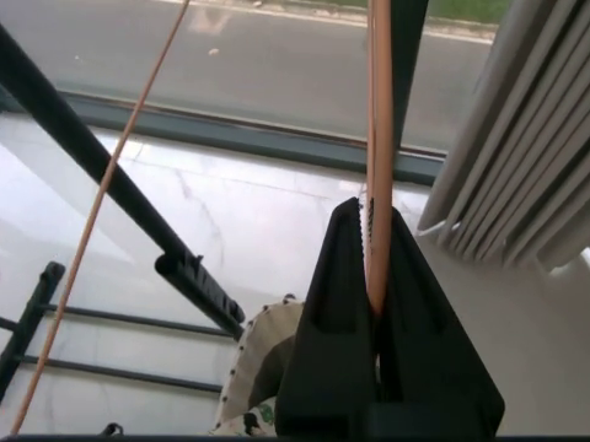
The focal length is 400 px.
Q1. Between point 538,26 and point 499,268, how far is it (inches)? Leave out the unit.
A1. 27.8

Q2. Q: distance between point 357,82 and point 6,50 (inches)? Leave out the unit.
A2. 36.6

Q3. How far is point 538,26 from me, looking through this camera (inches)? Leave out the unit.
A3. 24.7

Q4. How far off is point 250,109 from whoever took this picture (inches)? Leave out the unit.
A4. 47.6

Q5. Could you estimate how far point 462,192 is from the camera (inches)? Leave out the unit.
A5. 37.5

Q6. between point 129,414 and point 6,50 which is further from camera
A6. point 129,414

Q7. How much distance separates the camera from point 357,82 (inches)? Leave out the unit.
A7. 41.3

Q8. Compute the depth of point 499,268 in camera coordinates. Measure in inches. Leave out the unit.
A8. 43.9

